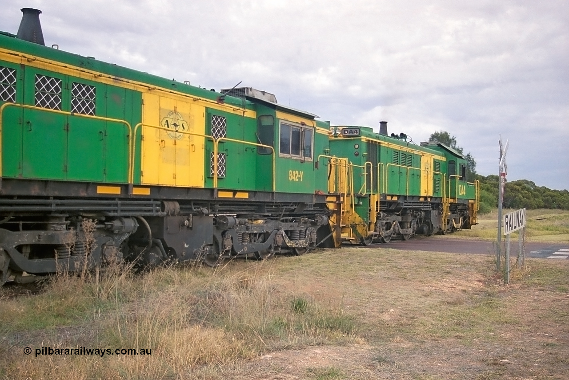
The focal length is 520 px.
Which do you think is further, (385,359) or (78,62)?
(78,62)

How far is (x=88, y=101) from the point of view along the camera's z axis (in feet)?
30.1

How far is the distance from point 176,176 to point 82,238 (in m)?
2.45

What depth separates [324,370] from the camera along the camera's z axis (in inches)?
191

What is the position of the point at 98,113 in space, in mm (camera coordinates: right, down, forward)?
(-3335, -1371, 9320)

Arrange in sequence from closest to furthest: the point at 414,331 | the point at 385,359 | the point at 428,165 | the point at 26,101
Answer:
the point at 385,359 → the point at 414,331 → the point at 26,101 → the point at 428,165

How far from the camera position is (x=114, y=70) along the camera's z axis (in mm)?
9680

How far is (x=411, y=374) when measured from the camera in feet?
16.0

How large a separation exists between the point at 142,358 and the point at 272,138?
8707 millimetres

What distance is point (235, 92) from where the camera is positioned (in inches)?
520

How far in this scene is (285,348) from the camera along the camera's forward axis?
5699mm

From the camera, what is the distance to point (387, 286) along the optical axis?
32.2 feet

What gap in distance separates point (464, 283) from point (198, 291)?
5336mm

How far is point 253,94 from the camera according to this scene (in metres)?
13.2

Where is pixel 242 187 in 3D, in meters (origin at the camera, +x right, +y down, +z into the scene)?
(-1.01, -0.06, 12.42)

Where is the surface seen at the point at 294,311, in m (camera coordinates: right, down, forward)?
(0.13, 1.66, 7.11)

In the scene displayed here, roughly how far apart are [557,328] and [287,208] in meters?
8.49

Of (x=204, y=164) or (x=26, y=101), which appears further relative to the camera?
(x=204, y=164)

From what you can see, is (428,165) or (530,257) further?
(428,165)

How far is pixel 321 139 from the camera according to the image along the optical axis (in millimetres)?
16000

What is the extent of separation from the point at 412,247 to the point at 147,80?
37.9ft

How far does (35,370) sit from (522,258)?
35.9 ft

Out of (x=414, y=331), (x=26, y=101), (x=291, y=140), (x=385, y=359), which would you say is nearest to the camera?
(x=385, y=359)
